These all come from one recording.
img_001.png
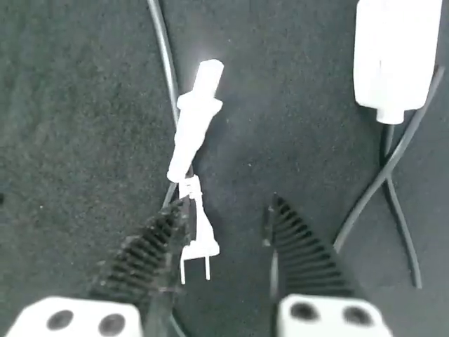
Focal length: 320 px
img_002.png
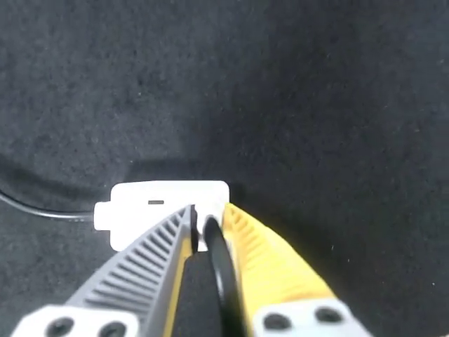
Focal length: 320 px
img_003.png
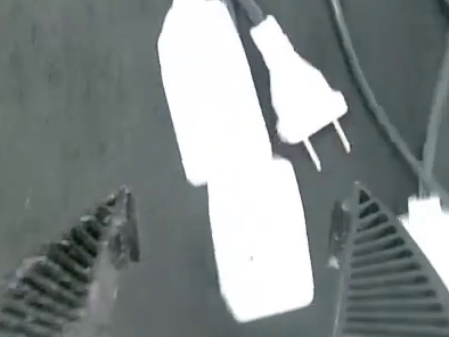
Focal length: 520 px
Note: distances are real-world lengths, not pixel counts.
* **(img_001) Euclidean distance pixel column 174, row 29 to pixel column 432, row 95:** 13.5 cm.
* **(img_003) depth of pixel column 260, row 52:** 18.3 cm.
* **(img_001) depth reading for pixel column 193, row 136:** 13.3 cm.
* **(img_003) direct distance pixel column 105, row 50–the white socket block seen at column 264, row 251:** 9.3 cm.
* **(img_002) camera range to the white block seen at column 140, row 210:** 12.5 cm.
